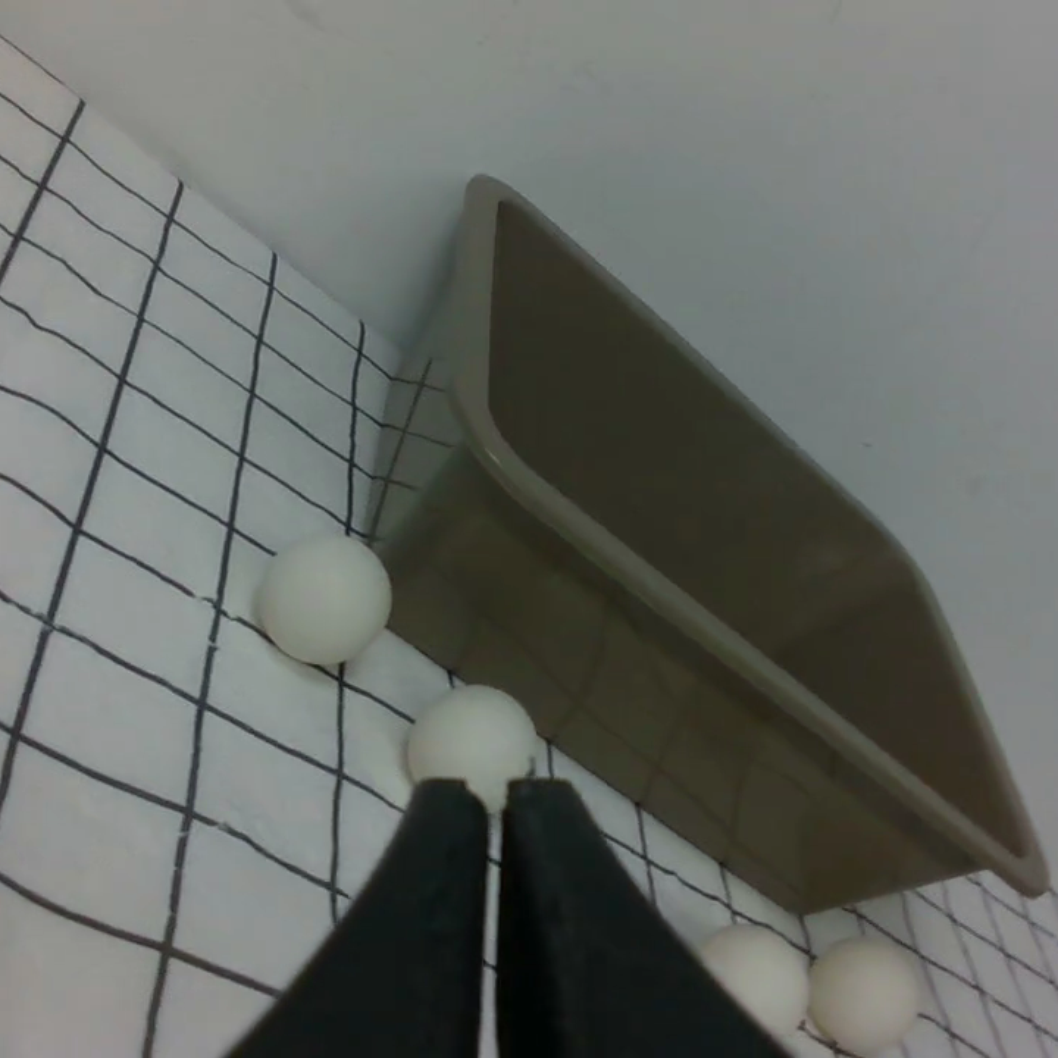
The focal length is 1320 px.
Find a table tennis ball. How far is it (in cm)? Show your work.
Location: (325, 592)
Edge pixels: (276, 645), (370, 551)
Apparent span = √((370 - 276)² + (645 - 551)²) = 133 px
Actual span ≈ 4.0 cm
Depth = focal length × actual span / apparent span = 1320 × 4.0 / 133 = 39.7 cm
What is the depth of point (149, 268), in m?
0.499
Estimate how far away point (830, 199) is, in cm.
56.8
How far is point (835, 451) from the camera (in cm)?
64.2
